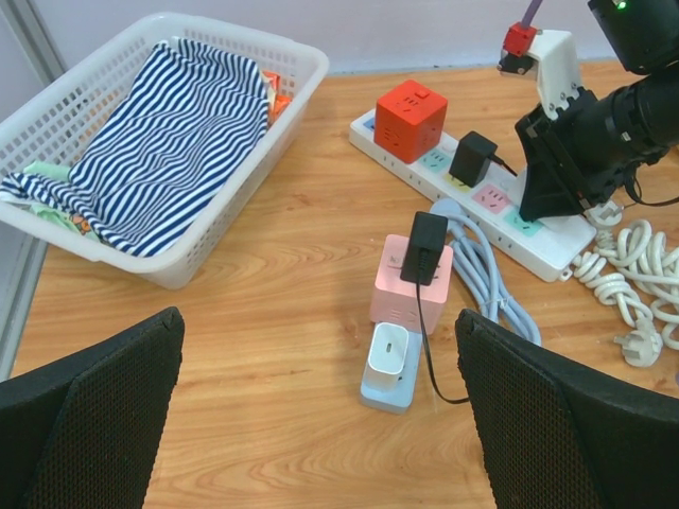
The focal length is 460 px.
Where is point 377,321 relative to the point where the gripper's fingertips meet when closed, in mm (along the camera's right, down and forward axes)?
(41, 41, 270)

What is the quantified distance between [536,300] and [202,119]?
16.99 inches

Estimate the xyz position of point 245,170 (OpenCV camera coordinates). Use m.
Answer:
(-0.088, -0.079, 0.425)

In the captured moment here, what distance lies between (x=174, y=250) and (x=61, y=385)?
302mm

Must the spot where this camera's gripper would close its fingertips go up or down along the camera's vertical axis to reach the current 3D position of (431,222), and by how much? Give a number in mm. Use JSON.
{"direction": "up", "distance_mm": 45}

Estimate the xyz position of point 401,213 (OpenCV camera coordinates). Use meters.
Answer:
(0.071, -0.047, 0.536)

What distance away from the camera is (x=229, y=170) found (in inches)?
19.04

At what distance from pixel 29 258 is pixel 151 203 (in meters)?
0.196

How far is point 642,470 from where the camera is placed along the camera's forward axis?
0.063 metres

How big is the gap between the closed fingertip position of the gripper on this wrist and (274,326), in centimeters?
30.8

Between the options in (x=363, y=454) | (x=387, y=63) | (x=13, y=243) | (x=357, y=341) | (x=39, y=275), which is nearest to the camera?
(x=363, y=454)

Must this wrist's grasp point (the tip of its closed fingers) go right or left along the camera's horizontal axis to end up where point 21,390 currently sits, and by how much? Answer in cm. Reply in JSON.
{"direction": "left", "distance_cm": 4.9}

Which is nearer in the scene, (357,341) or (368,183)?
(357,341)

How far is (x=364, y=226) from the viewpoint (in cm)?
52.3

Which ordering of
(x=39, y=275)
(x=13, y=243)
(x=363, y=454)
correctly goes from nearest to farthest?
(x=363, y=454) → (x=39, y=275) → (x=13, y=243)

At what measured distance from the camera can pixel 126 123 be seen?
0.545 meters

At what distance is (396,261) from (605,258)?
0.230 meters

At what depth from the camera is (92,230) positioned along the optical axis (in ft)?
1.388

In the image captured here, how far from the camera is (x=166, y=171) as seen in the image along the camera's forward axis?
0.492 m

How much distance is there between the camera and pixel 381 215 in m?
0.533

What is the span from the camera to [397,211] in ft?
1.762

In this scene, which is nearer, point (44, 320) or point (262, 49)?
point (44, 320)

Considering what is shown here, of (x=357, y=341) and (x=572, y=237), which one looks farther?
(x=572, y=237)

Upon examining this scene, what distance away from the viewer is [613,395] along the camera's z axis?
0.263ft

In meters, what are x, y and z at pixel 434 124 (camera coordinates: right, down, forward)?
(0.105, -0.145, 0.519)

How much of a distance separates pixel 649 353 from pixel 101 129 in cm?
62.4

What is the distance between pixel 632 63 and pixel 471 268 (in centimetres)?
21.0
